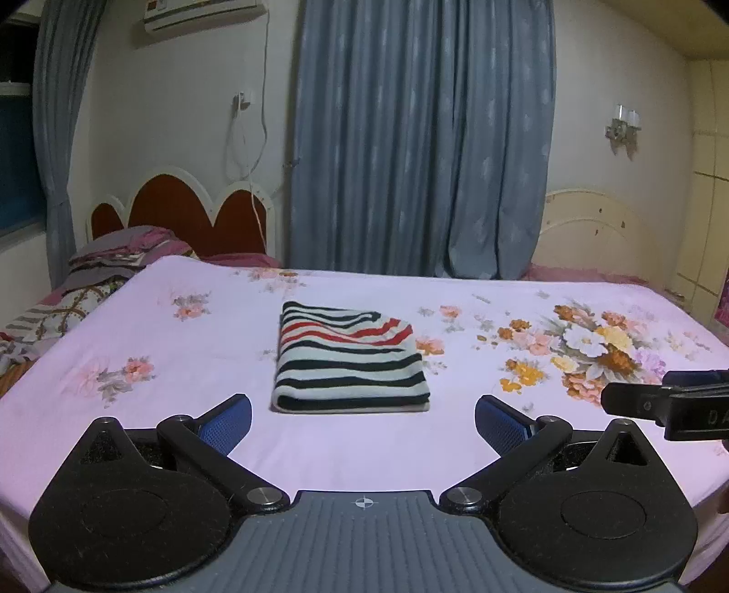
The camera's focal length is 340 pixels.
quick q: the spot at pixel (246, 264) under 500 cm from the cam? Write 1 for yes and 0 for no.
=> 1
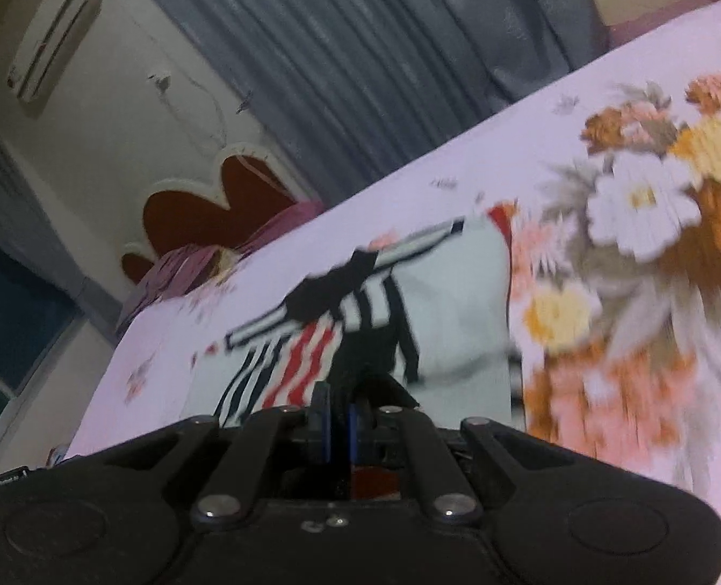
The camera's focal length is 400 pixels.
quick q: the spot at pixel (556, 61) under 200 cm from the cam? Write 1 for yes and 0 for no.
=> 1
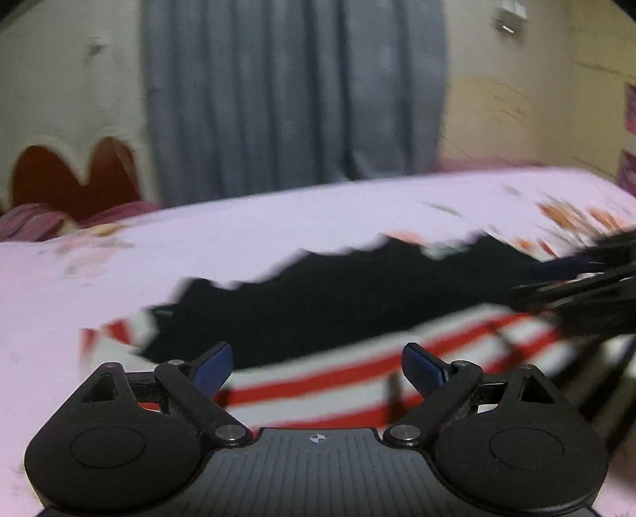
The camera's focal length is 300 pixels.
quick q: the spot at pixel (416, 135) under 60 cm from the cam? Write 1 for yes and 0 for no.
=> 0
